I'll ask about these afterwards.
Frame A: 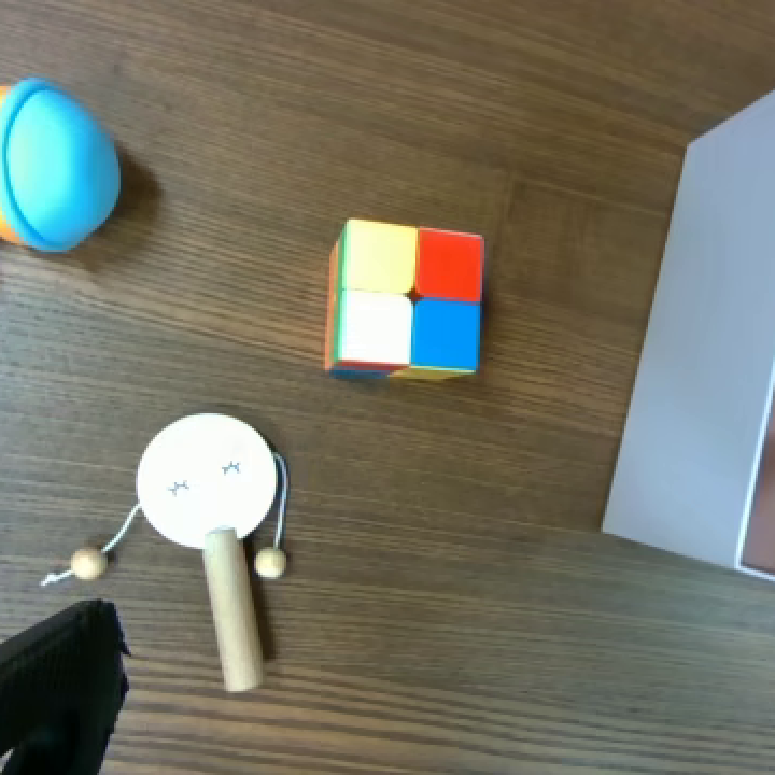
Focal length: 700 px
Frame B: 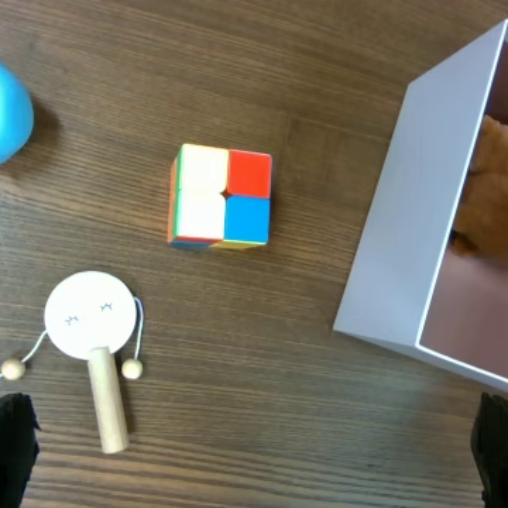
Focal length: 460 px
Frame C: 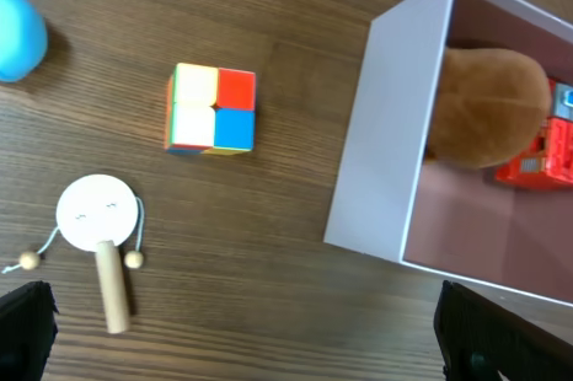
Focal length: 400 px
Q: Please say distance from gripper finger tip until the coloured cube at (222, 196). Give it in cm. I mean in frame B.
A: About 16.4cm.
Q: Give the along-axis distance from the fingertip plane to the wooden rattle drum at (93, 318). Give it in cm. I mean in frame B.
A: The wooden rattle drum at (93, 318): 14.8cm.
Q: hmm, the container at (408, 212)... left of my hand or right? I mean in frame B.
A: That's right.
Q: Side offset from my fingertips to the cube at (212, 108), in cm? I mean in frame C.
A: 2.1cm left, approximately.
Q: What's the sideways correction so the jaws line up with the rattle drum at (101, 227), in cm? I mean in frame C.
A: Looks like 9.4cm left.
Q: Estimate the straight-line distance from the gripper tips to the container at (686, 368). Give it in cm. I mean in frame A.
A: Distance is 21.6cm.
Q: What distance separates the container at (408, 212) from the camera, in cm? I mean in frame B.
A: Approximately 27.8cm.
